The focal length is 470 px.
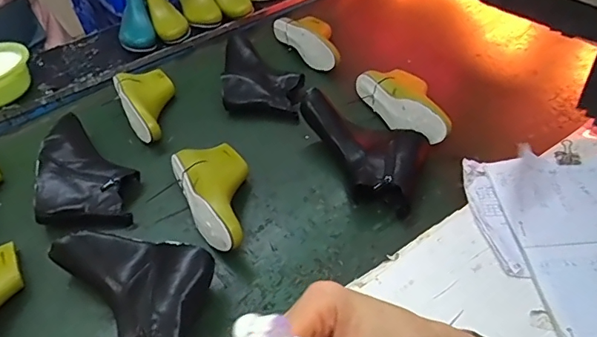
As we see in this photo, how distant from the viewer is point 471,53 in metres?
1.09

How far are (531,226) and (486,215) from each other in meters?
0.06

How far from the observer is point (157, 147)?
2.949 ft

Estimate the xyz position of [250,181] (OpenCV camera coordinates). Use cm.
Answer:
(-8.2, 2.2, 80.6)

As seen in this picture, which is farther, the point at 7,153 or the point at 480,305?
the point at 7,153

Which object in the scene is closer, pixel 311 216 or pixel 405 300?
pixel 405 300

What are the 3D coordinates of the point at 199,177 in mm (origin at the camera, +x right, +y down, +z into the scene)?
(-158, 15, 751)

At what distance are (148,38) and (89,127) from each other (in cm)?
27.6

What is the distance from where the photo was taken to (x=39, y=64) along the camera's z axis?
1105mm

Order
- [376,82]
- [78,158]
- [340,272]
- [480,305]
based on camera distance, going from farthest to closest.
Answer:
[376,82], [78,158], [340,272], [480,305]

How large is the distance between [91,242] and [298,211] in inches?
12.21

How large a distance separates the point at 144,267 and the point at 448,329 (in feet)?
1.47

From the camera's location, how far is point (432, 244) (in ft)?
2.16

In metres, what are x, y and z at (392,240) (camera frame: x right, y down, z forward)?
(0.137, 0.104, 0.693)

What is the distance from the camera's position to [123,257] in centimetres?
67.0

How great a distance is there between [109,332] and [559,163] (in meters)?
0.71

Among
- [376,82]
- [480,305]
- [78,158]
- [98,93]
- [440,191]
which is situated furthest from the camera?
[98,93]

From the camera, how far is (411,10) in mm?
1283

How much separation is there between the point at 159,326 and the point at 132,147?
440 millimetres

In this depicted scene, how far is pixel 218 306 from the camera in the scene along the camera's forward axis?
65.0cm

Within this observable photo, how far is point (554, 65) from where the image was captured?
1.08 m

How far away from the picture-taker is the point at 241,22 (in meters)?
1.20

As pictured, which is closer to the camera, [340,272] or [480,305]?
[480,305]
